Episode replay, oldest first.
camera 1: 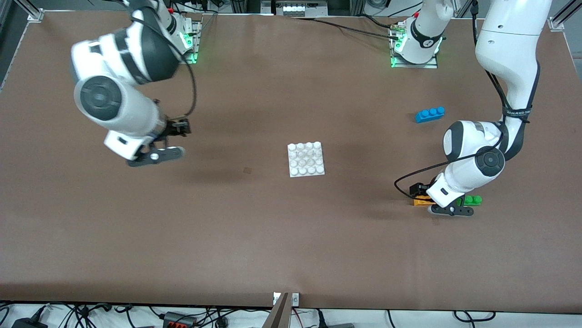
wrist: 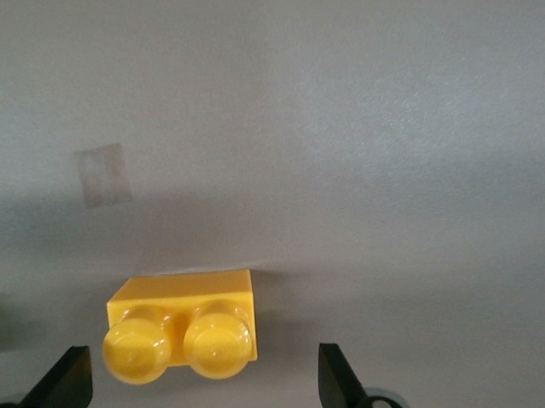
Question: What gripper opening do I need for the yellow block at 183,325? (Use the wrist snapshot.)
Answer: 6.0 centimetres

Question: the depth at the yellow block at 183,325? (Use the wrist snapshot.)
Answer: 16.0 centimetres

